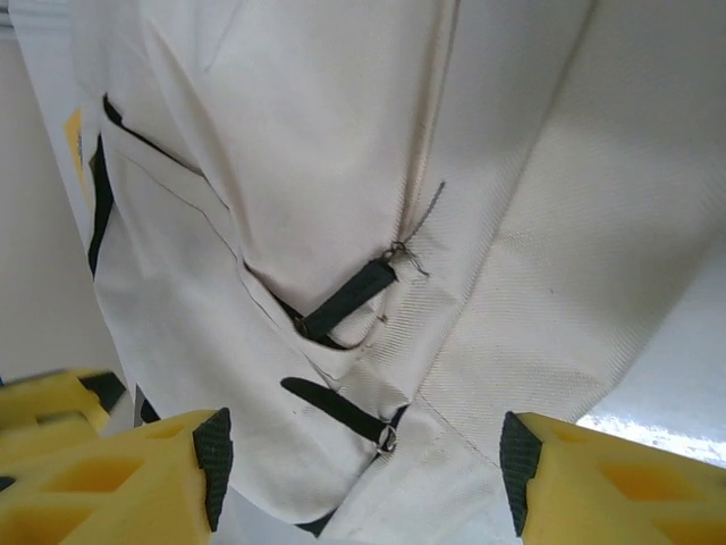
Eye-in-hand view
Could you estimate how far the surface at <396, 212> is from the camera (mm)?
154mm
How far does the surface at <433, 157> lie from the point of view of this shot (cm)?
13.5cm
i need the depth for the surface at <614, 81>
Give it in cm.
9.6cm
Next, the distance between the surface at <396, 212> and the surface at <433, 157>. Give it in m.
0.026m
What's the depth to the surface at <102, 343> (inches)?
26.0in
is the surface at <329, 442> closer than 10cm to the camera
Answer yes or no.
No
